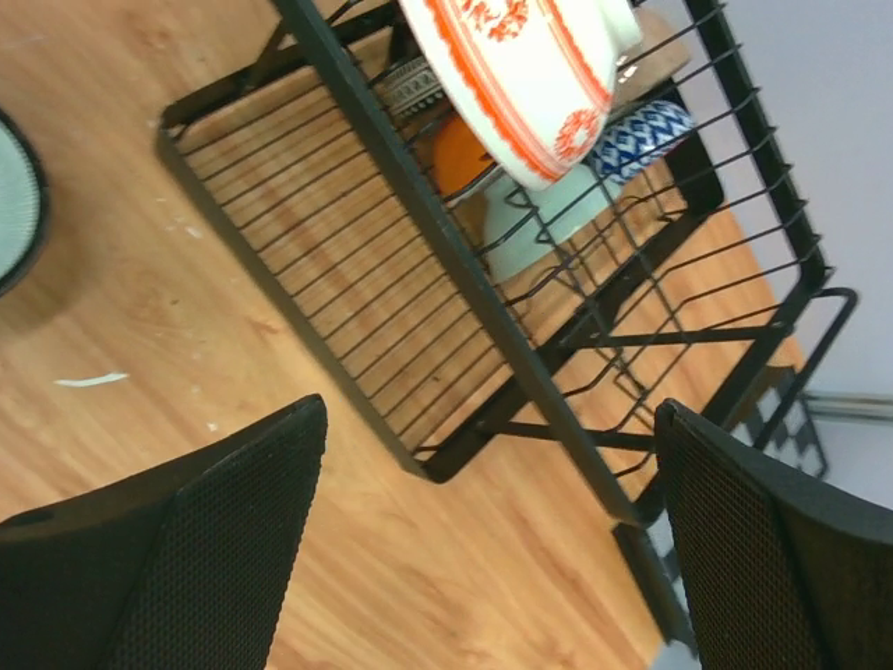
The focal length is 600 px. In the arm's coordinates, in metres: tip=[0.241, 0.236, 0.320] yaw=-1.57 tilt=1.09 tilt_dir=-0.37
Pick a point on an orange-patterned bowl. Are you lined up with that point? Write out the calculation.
Orange-patterned bowl: pixel (523, 55)
Spot straight below the gripper: (247, 400)
Gap right in the picture ≈ 0.028 m
Gap up in the picture ≈ 0.115 m
Picture right, in the arm's axes = (cos(yaw), sin(yaw)) = (cos(-1.57), sin(-1.57)) = (0.001, -1.000)
Picture up, in the arm's axes = (-sin(yaw), cos(yaw)) = (1.000, 0.001)
Move = gap right × picture right + gap up × picture up = 0.028 × (0.001, -1.000) + 0.115 × (1.000, 0.001) = (0.115, -0.028) m
Target = tip + move = (0.241, 0.236) + (0.115, -0.028) = (0.356, 0.208) m
Distance to move = √(0.115² + (-0.028)²) = 0.118 m
Lined up (within 0.02 m)? 0.118 ≥ 0.02, so no
